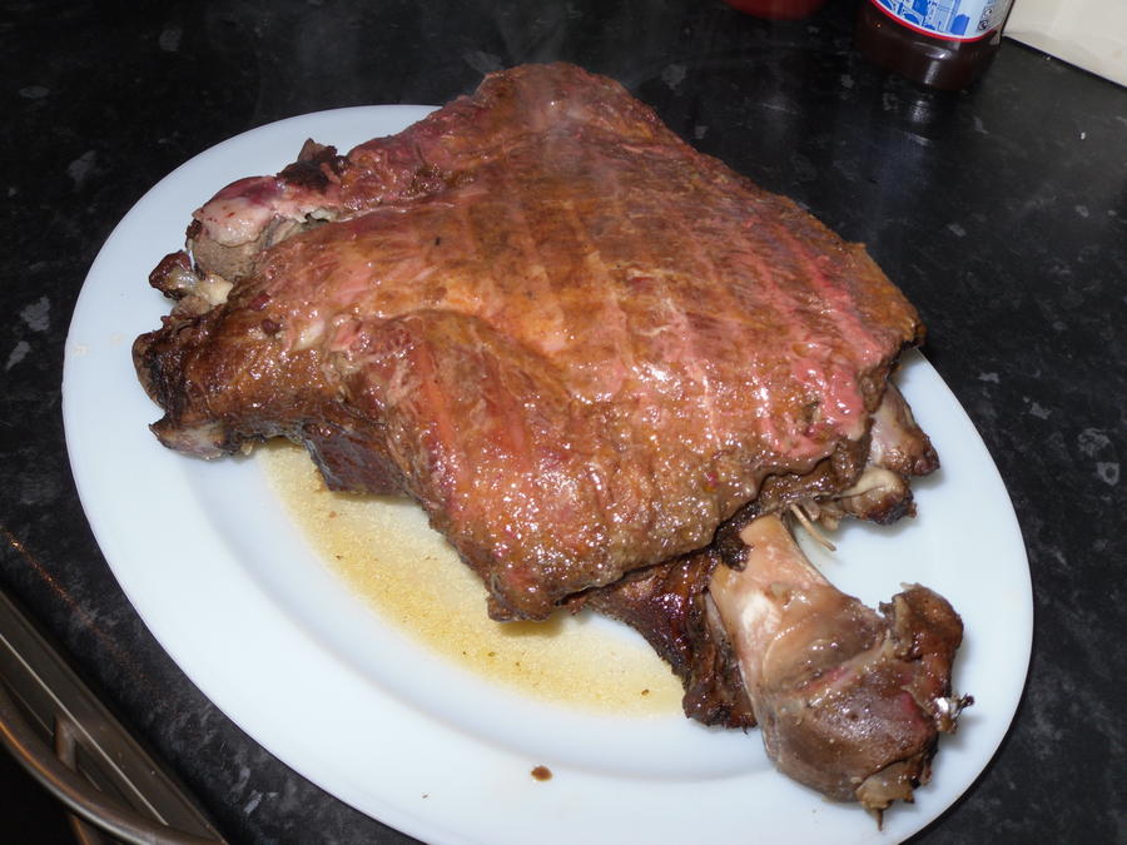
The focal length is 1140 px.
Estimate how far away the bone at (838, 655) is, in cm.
34.0
